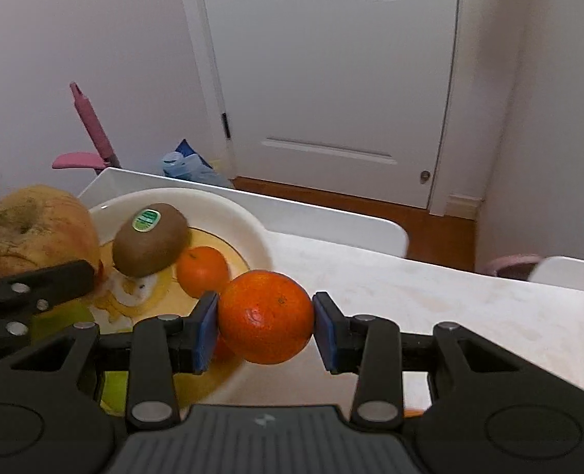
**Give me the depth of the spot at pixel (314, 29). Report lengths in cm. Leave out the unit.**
101

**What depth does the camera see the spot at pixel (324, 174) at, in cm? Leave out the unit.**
142

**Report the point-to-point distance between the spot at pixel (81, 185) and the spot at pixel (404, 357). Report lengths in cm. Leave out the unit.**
96

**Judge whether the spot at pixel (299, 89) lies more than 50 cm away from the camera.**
yep

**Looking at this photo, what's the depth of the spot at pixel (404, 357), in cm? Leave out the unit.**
9

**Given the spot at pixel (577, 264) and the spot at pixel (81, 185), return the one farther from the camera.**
spot at pixel (81, 185)

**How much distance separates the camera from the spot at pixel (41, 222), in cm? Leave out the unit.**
15

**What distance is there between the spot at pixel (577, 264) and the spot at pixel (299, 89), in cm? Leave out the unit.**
109

